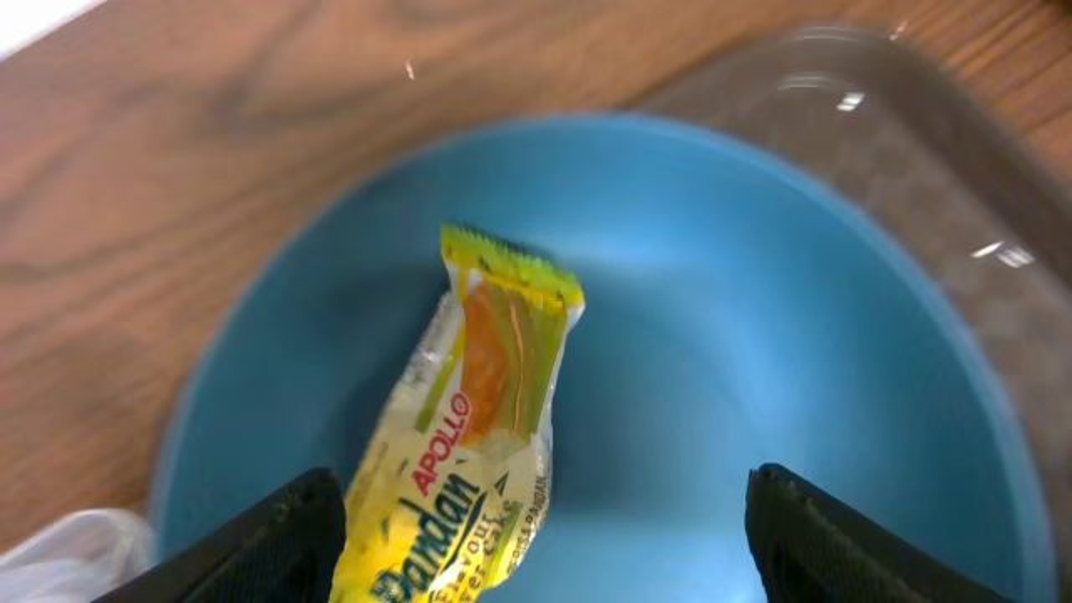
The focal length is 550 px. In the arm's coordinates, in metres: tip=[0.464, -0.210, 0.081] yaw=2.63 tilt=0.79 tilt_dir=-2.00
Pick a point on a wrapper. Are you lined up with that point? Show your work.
Wrapper: at (478, 438)
Where the gripper would land, going straight down: (554, 491)
Error right in the image ≈ -0.022 m
Error up in the image ≈ 0.015 m
Image right, in the arm's axes = (cos(yaw), sin(yaw)) = (cos(2.63), sin(2.63)) = (-0.872, 0.490)
Image up, in the arm's axes = (-sin(yaw), cos(yaw)) = (-0.490, -0.872)
Move = error right · image right + error up · image up = -0.022 · (-0.872, 0.490) + 0.015 · (-0.490, -0.872) = (0.012, -0.024) m
Target = tip + move = (0.464, -0.210) + (0.012, -0.024) = (0.476, -0.234) m
Length of the move = √(0.012² + (-0.024)²) = 0.027 m
Lined up (within 0.02 m)? 0.027 ≥ 0.02, so no
